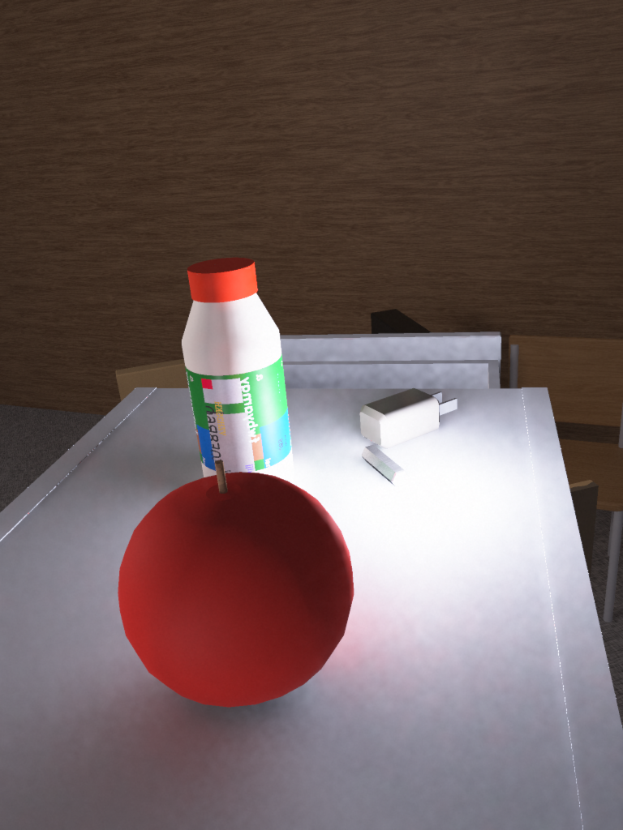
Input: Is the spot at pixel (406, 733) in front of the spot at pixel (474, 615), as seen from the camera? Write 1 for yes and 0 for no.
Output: 1
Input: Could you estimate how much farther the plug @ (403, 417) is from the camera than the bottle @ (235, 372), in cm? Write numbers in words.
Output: Six centimetres.
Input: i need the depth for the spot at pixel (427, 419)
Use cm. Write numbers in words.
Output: Thirty-nine centimetres.
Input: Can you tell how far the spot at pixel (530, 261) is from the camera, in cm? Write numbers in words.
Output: Three hundred eight centimetres.
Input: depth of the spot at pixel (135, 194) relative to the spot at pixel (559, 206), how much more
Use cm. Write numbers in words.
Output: Seventy-three centimetres.
